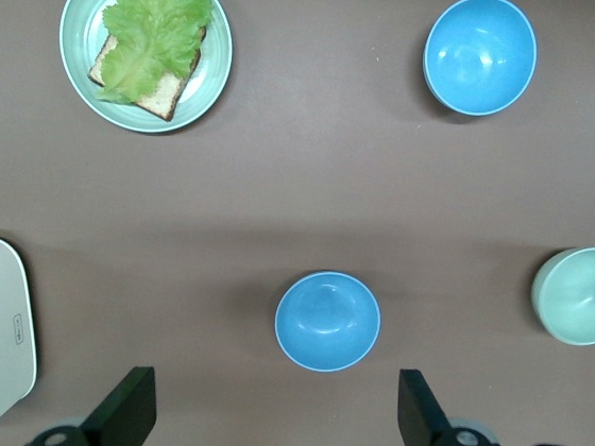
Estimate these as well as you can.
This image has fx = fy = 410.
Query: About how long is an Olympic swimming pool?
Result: An Olympic swimming pool is 50 metres long.
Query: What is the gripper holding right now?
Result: Nothing
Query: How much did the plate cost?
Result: I can't tell the plate's price from a photo.
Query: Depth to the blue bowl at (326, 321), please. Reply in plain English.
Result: The range from the camera to the blue bowl at (326, 321) is 568 millimetres.
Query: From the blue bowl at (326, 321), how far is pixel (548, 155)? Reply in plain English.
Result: The Euclidean distance from the blue bowl at (326, 321) to pixel (548, 155) measures 376 millimetres.
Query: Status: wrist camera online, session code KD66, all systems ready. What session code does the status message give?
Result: The session code is KD66.
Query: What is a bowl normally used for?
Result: Holding food or liquid
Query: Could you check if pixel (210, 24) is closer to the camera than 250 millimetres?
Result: Nope.
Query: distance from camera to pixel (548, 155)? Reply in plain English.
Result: Pixel (548, 155) sits 546 millimetres from the camera.
